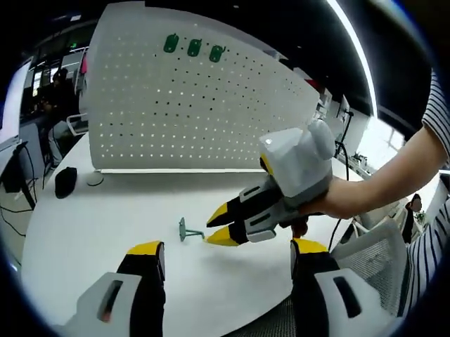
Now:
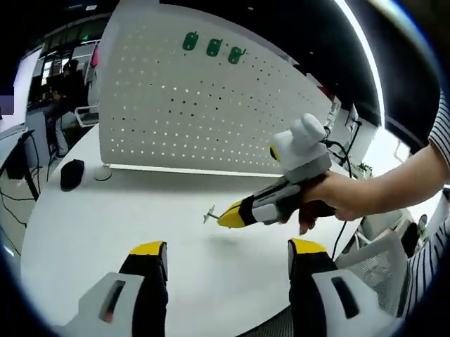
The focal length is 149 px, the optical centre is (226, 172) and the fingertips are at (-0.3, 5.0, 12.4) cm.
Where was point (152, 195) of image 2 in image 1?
[143, 197]
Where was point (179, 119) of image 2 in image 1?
[165, 120]
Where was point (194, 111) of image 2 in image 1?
[179, 111]
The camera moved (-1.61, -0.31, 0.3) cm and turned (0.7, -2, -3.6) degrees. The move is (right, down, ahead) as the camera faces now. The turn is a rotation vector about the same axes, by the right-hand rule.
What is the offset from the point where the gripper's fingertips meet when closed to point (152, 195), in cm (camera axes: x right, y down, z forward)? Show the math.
In image 1: (143, 197)
Lens distortion: too large to triangulate
Depth ≈ 28.0 cm
Right of the camera ≈ -15.3 cm
Down from the camera ≈ 4.7 cm
From the fingertips = (right, down, depth) - fingertips = (-15.3, 4.7, 28.0) - (-0.3, 5.0, 12.4) = (-15.0, -0.3, 15.6) cm
Is that point where the fingertips would close? no
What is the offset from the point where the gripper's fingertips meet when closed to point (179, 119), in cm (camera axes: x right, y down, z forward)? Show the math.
In image 1: (165, 120)
Lens distortion: small
Without the rotation = (165, 120) rotated by (-0.7, 2, 3.6) degrees = (174, 119)
Disparity in x = 174 - 179 = -5 px, too small to triangulate
Depth ≈ 30.4 cm
Right of the camera ≈ -10.3 cm
Down from the camera ≈ -11.8 cm
From the fingertips = (right, down, depth) - fingertips = (-10.3, -11.8, 30.4) - (-0.3, 5.0, 12.4) = (-10.0, -16.8, 18.0) cm
Is that point where the fingertips would close? no
